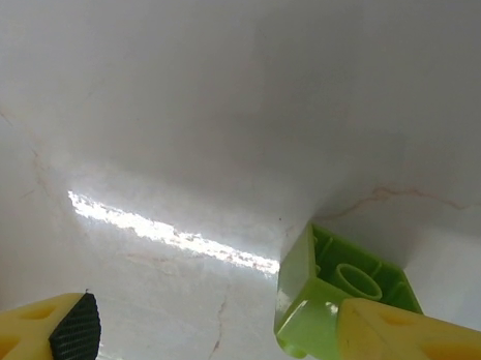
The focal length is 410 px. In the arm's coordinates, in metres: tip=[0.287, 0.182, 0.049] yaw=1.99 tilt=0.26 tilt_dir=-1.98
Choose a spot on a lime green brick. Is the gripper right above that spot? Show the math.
Lime green brick: at (339, 283)
Going straight down, the gripper lands at: (239, 245)
Gap right in the image: about 0.029 m
Gap up in the image: about 0.003 m
Image right, in the arm's axes = (cos(yaw), sin(yaw)) = (cos(1.99), sin(1.99)) = (-0.407, 0.913)
Image up, in the arm's axes = (-sin(yaw), cos(yaw)) = (-0.913, -0.407)
Move = gap right * image right + gap up * image up = 0.029 * (-0.407, 0.913) + 0.003 * (-0.913, -0.407) = (-0.015, 0.025) m
Goal = tip + move = (0.287, 0.182) + (-0.015, 0.025) = (0.272, 0.207) m
Length of the move = sqrt((-0.015)^2 + 0.025^2) = 0.029 m
Lined up (within 0.02 m)? 0.029 >= 0.02, so no
